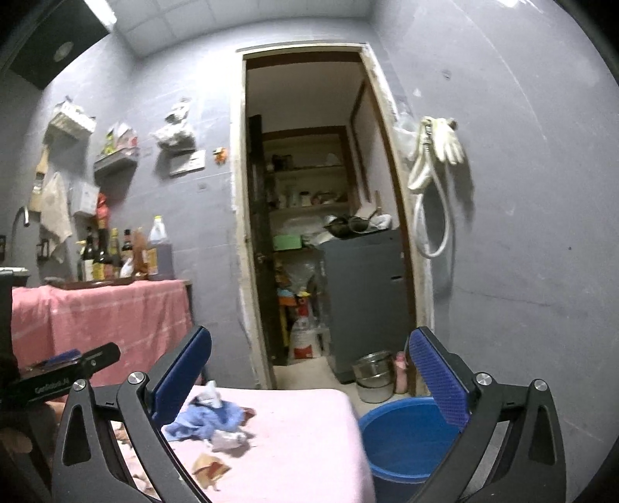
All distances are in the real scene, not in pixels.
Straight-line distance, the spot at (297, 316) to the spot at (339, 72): 193.7 centimetres.
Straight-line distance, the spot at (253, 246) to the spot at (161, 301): 46.0 centimetres.
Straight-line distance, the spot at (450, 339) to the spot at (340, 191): 172.7 centimetres.
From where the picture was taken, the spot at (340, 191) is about 224.0 centimetres away.
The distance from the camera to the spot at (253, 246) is 98.6 centimetres.
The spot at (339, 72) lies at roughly 139.6 centimetres from the camera.
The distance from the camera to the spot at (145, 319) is 52.3 centimetres.
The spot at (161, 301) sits 62.6 centimetres from the camera.
